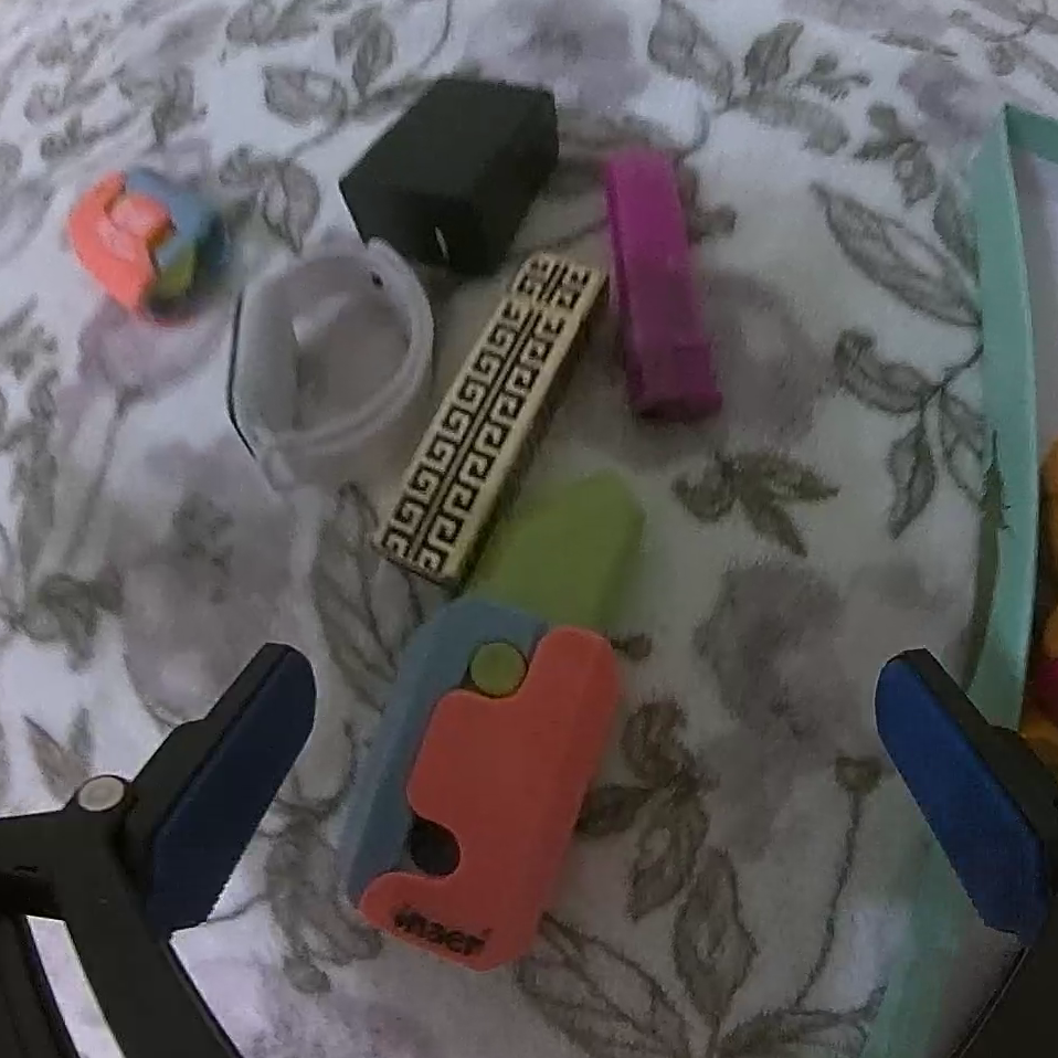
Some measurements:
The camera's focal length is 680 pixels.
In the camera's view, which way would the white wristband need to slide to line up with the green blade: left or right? right
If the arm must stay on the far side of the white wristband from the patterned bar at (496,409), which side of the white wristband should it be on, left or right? left
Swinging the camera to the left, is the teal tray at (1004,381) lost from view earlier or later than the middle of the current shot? earlier
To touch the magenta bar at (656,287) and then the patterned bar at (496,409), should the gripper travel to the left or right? left
